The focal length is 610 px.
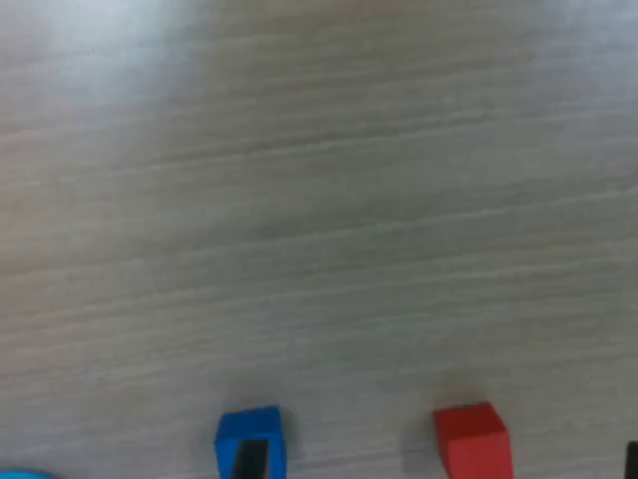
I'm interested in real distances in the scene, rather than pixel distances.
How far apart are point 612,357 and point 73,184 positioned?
24.0 cm

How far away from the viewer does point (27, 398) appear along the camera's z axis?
0.27 m

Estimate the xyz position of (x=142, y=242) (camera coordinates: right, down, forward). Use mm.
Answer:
(-73, 1, 252)

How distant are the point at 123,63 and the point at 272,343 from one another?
5.06 inches

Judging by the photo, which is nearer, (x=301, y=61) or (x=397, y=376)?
(x=301, y=61)

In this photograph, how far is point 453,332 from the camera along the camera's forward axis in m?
0.27

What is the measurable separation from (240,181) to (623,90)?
0.16 metres

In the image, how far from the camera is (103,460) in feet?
0.90

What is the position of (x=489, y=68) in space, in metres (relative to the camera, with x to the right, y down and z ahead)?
(0.068, -0.068, 0.242)

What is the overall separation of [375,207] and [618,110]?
10.4 cm

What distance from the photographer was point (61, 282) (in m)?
0.26

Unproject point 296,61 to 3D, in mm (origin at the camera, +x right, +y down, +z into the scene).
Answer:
(-8, -70, 239)

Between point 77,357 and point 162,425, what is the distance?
4.7 cm

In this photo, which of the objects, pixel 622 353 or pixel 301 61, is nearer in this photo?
pixel 301 61

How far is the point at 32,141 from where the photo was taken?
0.24 metres

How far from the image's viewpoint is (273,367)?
0.873 feet

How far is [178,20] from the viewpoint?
23.4 cm

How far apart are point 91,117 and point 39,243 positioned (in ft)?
0.18

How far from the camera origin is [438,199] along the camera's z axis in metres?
0.25

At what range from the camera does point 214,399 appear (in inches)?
10.56

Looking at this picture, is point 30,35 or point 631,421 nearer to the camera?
point 30,35
